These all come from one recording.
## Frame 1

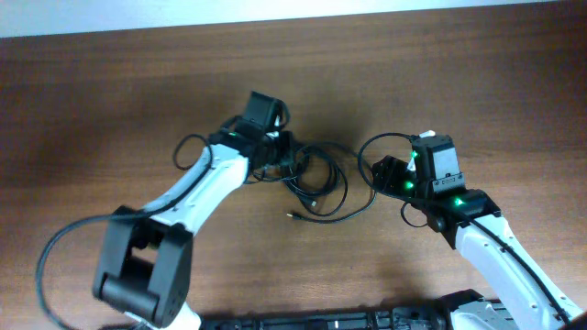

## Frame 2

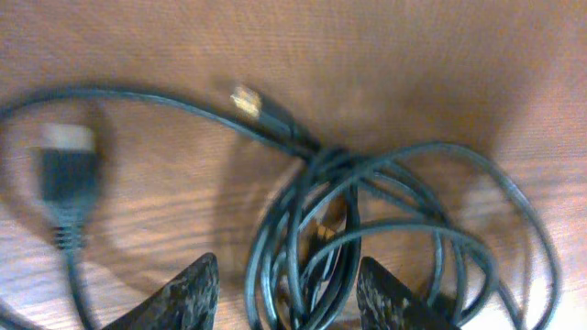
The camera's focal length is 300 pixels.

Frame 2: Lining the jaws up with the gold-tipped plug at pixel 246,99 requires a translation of 2.6 centimeters to the left and 3.3 centimeters up.
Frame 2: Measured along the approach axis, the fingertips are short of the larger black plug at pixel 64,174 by 4.9 centimeters.
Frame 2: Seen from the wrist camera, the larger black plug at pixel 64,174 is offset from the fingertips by 10.5 centimeters to the left.
